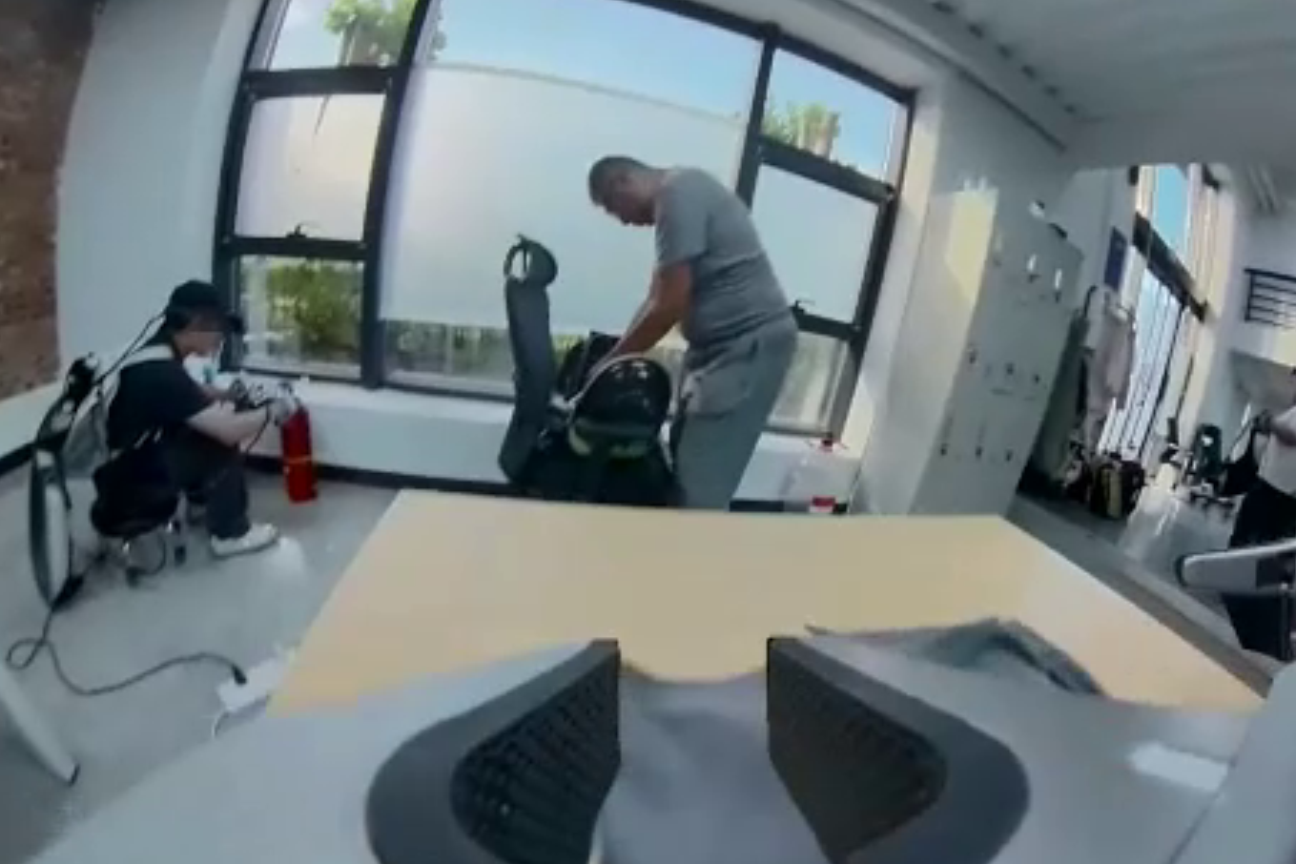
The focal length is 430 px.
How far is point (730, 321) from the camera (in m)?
1.226
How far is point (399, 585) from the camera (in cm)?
32.0
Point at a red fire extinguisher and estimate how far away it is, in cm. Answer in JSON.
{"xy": [298, 456], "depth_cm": 140.3}
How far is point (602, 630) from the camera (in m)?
0.333
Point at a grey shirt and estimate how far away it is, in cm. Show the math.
Pixel: (708, 227)
Edges: (675, 173), (743, 334)
Size in pixels = √((743 - 675)² + (334 - 173)²) = 175 px
Physical size ≈ 50.2 cm
Distance from the camera = focal length · physical size / size in pixels = 430 · 50.2 / 175 = 123.3 cm
